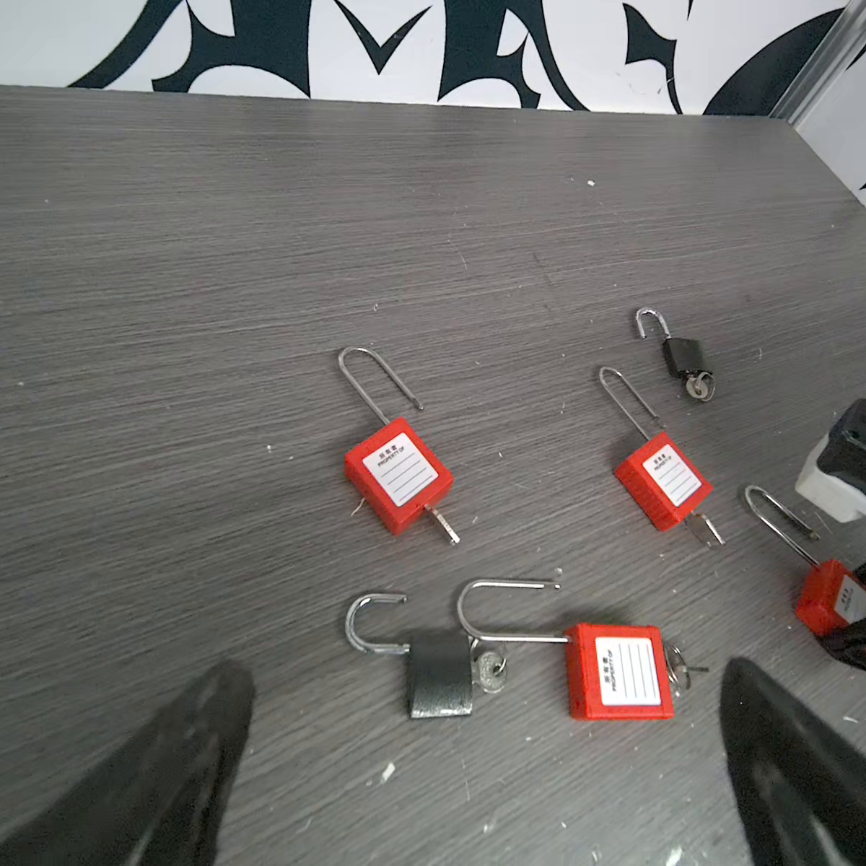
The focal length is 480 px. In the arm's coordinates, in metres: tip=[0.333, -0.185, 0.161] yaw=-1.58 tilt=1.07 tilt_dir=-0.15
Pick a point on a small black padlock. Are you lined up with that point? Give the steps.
Small black padlock: pixel (439, 675)
Going straight down, the gripper lands at: (389, 729)
Error right in the image ≈ 0.020 m
Error up in the image ≈ 0.019 m
Image right, in the arm's axes = (cos(yaw), sin(yaw)) = (cos(-1.58), sin(-1.58)) = (-0.009, -1.000)
Image up, in the arm's axes = (-sin(yaw), cos(yaw)) = (1.000, -0.009)
Move = error right × image right + error up × image up = 0.020 × (-0.009, -1.000) + 0.019 × (1.000, -0.009) = (0.019, -0.020) m
Target = tip + move = (0.333, -0.185) + (0.019, -0.020) = (0.352, -0.205) m
Distance to move = √(0.019² + (-0.020)²) = 0.028 m
Lined up (within 0.02 m)? 0.028 ≥ 0.02, so no
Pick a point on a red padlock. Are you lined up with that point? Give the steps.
Red padlock: pixel (618, 672)
Going straight down, the gripper lands at: (389, 729)
Error right in the image ≈ 0.105 m
Error up in the image ≈ 0.021 m
Image right, in the arm's axes = (cos(yaw), sin(yaw)) = (cos(-1.58), sin(-1.58)) = (-0.009, -1.000)
Image up, in the arm's axes = (-sin(yaw), cos(yaw)) = (1.000, -0.009)
Move = error right × image right + error up × image up = 0.105 × (-0.009, -1.000) + 0.021 × (1.000, -0.009) = (0.020, -0.105) m
Target = tip + move = (0.333, -0.185) + (0.020, -0.105) = (0.353, -0.290) m
Distance to move = √(0.020² + (-0.105)²) = 0.107 m
Lined up (within 0.02 m)? 0.107 ≥ 0.02, so no
